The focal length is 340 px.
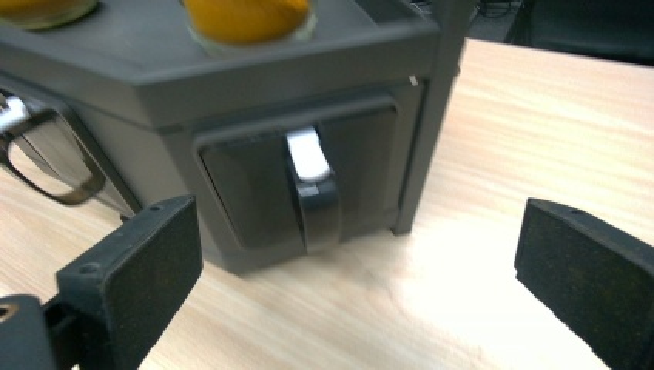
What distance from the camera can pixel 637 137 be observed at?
7.84 inches

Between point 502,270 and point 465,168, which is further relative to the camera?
point 465,168

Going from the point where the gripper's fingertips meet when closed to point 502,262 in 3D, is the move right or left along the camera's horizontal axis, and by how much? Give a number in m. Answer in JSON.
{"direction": "right", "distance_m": 0.072}

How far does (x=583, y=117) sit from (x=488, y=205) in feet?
0.343

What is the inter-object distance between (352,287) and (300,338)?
0.103ft

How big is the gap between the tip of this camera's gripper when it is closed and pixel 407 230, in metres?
0.066

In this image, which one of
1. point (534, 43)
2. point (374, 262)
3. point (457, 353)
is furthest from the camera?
point (534, 43)

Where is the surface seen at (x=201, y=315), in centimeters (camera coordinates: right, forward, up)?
(-5.5, 14.8, -5.8)

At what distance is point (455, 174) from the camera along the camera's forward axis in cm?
19.2

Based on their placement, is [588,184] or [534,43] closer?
[588,184]

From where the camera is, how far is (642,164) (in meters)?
0.185

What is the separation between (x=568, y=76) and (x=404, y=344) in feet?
0.768

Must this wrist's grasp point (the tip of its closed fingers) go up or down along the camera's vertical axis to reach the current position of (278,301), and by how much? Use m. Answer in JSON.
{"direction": "down", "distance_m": 0.046}

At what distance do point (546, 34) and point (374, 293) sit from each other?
955 mm

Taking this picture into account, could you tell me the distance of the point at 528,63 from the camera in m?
0.260

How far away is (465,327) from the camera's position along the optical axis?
136 millimetres

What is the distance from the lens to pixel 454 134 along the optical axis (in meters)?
0.213

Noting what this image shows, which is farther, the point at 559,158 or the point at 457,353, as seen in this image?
the point at 559,158

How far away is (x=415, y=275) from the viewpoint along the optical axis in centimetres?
15.3

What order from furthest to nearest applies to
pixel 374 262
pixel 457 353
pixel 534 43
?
pixel 534 43
pixel 374 262
pixel 457 353

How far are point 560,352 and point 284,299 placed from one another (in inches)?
4.40

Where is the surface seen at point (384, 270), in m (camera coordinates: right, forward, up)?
(0.027, 0.156, -0.040)

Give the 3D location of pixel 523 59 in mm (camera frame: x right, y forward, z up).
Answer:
(157, 264, 100)

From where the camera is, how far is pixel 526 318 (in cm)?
13.7

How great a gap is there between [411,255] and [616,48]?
3.162ft

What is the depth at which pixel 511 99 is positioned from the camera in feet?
0.762

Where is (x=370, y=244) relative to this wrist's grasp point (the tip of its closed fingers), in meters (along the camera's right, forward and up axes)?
(0.013, 0.054, -0.023)
